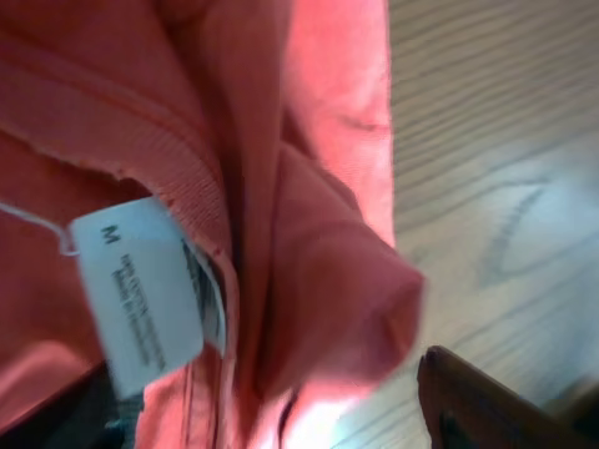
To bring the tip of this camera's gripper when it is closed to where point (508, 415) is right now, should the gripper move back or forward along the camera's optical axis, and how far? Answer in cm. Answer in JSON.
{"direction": "back", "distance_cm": 3.2}

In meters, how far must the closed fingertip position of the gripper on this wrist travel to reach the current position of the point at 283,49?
0.090

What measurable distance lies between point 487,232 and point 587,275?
10.5 cm

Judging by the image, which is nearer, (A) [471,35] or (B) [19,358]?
(B) [19,358]

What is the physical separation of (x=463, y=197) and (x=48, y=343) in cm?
17.7

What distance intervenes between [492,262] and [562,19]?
0.118 meters

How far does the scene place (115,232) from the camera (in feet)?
0.228

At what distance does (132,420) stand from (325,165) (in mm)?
100

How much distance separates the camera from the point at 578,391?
30.0 cm

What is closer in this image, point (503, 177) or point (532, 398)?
point (503, 177)

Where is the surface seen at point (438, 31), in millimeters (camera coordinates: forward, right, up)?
(160, 54, 75)

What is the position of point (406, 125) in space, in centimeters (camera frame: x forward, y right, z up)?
(16.6, 4.3, 4.0)

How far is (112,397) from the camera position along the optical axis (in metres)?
0.075

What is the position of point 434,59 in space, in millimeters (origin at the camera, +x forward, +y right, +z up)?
(163, 54, 66)

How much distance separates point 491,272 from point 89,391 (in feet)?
0.662

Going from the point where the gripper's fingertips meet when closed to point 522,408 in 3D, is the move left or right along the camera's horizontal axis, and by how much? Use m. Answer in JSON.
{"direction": "right", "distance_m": 0.040}

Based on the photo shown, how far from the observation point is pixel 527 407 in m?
0.066

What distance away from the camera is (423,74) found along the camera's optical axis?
162 mm

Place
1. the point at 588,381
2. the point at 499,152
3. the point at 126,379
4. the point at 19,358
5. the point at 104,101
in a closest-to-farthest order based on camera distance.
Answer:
1. the point at 126,379
2. the point at 104,101
3. the point at 19,358
4. the point at 499,152
5. the point at 588,381

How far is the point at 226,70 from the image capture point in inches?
4.21

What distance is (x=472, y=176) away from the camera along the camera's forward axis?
0.191m

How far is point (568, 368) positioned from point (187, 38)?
1.034ft

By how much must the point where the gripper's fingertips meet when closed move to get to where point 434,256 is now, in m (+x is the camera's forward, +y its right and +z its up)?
(0.100, 0.069, 0.019)

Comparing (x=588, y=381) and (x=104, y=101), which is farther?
(x=588, y=381)

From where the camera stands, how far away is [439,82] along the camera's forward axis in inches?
6.59

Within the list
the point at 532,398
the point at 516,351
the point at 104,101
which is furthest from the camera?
the point at 532,398

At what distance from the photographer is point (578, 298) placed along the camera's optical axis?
26.3cm
